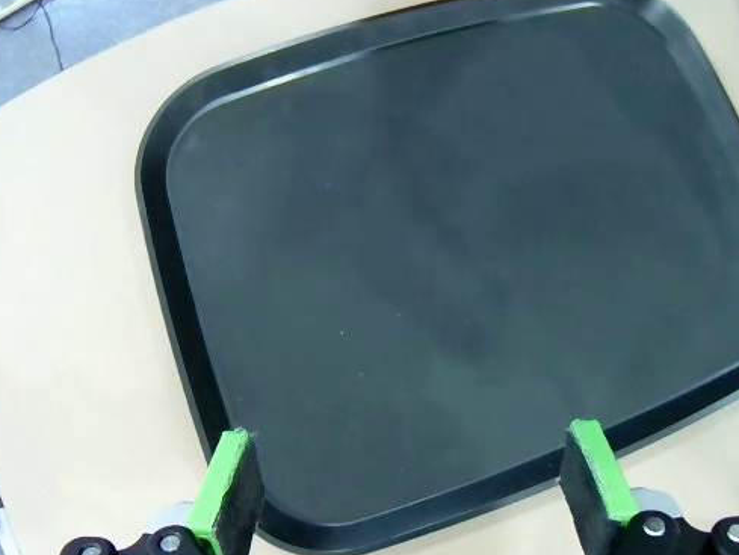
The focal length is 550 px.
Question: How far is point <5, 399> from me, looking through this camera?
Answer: 27.2 cm

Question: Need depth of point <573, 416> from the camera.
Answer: 25.6 cm

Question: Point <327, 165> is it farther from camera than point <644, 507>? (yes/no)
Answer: yes

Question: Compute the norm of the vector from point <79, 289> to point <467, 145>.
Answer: 22.9 cm

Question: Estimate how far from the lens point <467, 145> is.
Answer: 28.2 cm

